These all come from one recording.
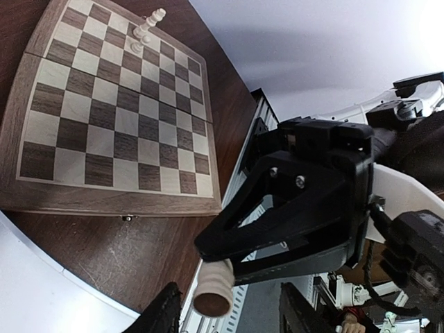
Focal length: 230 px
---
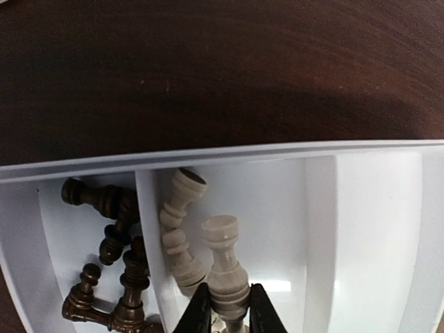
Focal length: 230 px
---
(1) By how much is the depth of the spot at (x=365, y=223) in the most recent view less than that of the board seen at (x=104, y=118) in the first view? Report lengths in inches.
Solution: 3.4 inches
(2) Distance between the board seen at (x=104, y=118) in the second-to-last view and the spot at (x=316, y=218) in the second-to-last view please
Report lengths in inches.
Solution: 8.5 inches
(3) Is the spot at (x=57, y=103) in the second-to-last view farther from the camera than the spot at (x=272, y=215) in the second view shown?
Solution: yes
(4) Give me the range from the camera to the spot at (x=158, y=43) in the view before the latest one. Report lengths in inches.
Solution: 12.1 inches
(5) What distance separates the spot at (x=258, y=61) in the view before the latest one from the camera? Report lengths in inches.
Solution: 23.3 inches
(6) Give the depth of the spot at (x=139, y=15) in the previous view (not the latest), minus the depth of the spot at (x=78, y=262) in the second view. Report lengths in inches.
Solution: 8.2 inches
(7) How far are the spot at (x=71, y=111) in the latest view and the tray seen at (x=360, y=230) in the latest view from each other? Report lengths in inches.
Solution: 7.3 inches
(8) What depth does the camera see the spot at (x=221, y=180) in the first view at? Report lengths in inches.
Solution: 15.7 inches
